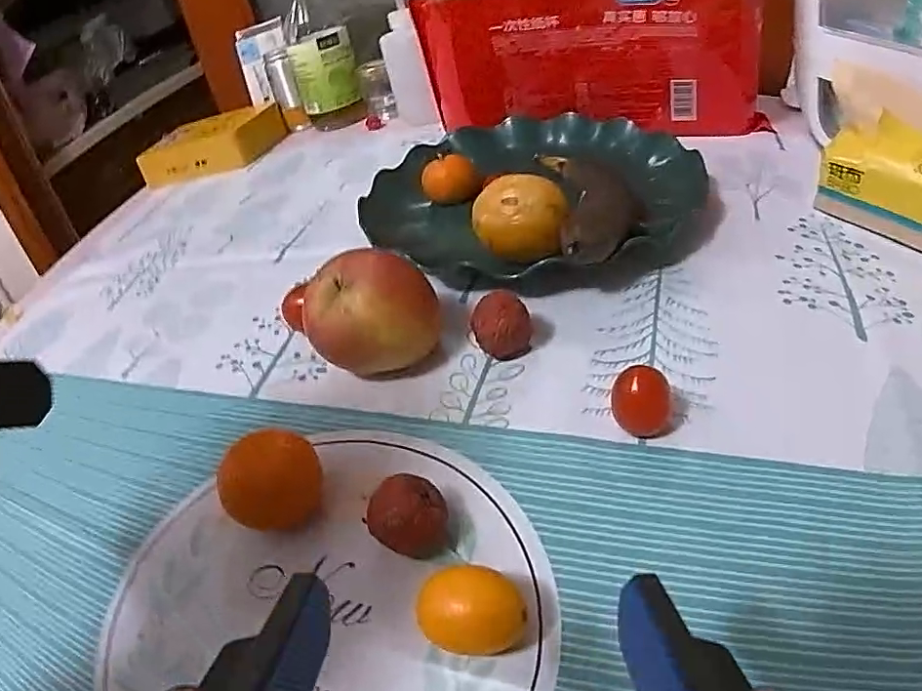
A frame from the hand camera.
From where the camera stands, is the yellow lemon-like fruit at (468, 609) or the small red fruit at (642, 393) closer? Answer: Pretty sure it's the yellow lemon-like fruit.
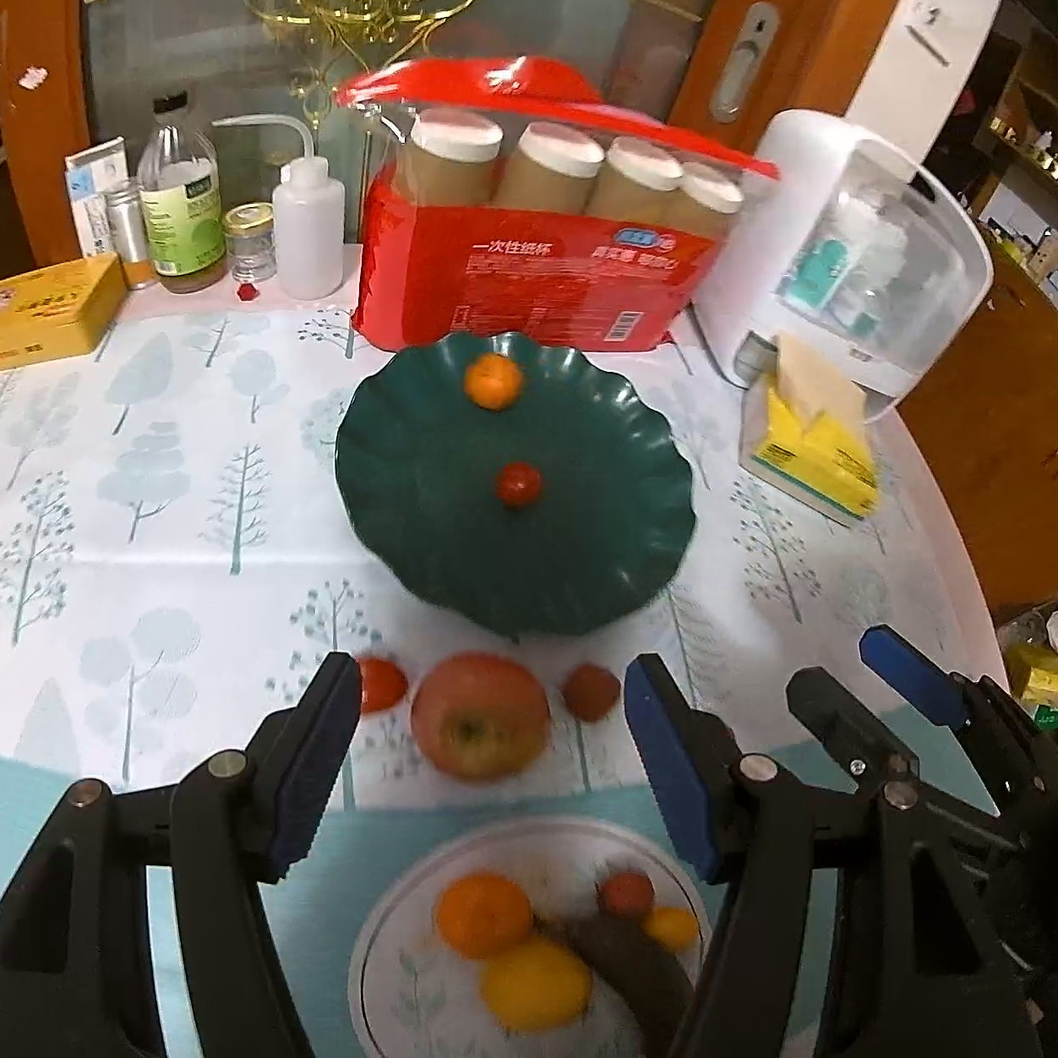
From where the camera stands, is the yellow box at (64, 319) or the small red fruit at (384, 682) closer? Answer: Pretty sure it's the small red fruit.
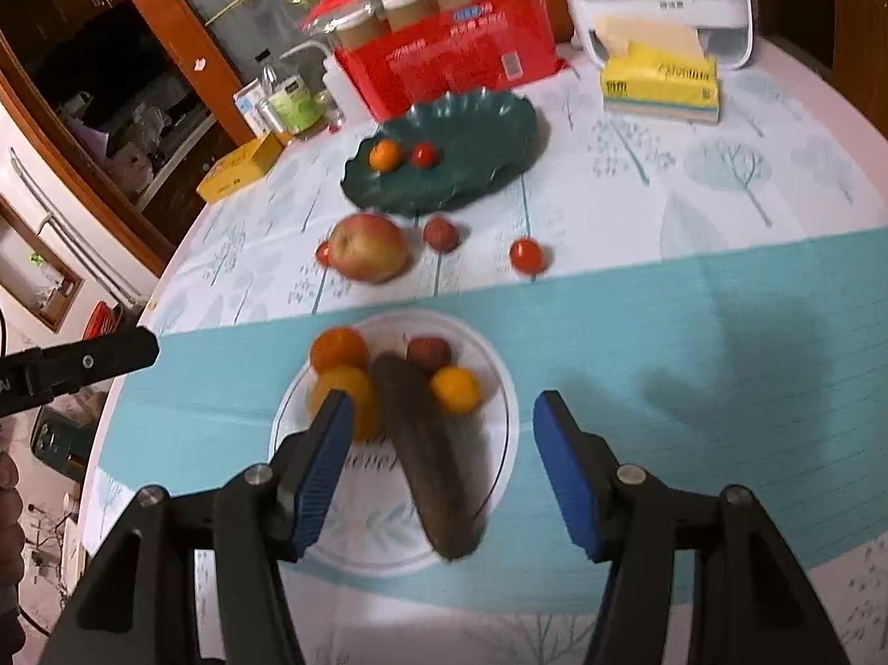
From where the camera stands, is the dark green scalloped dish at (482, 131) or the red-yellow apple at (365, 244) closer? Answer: Pretty sure it's the red-yellow apple.
